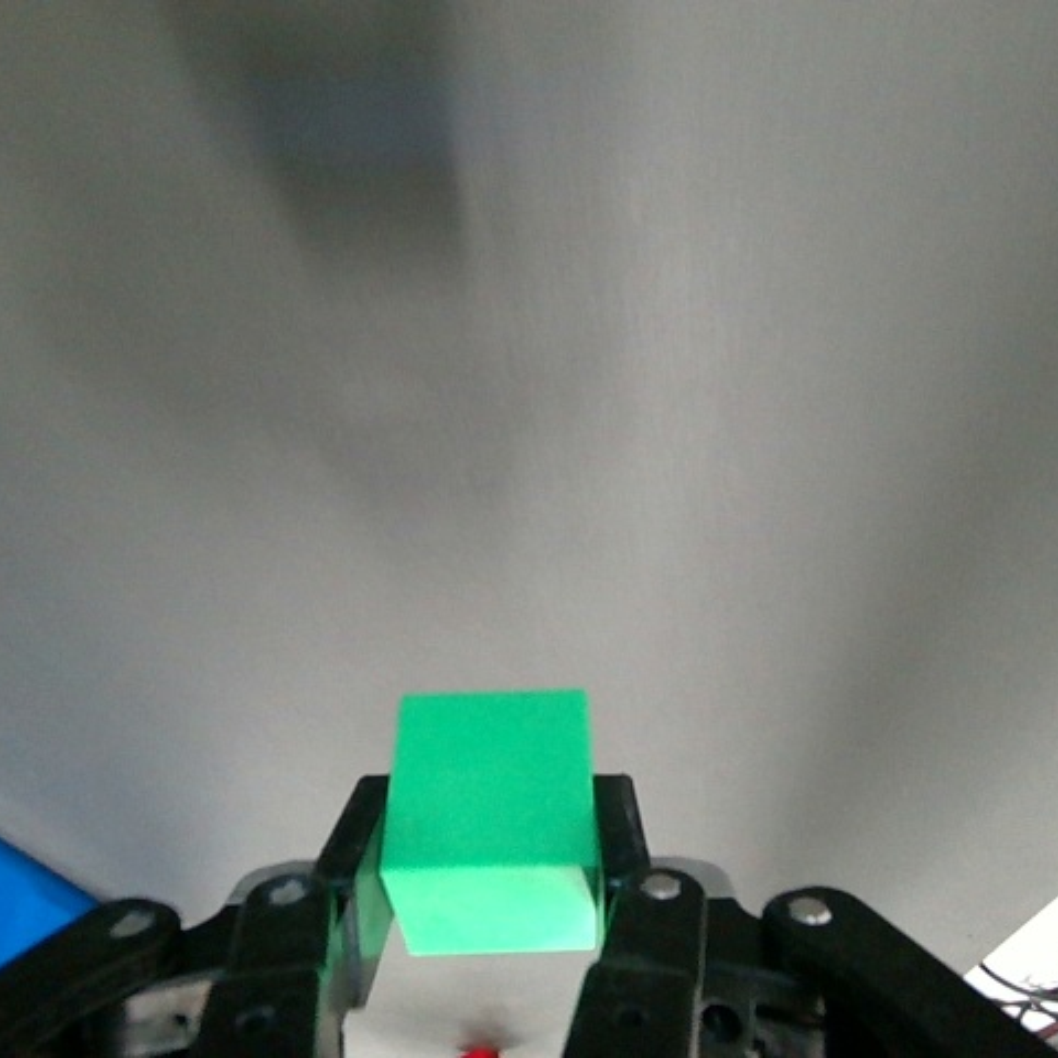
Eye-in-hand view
the green cube range from camera ... 5.1 inches
the green cube aperture needed ... 1.3 inches
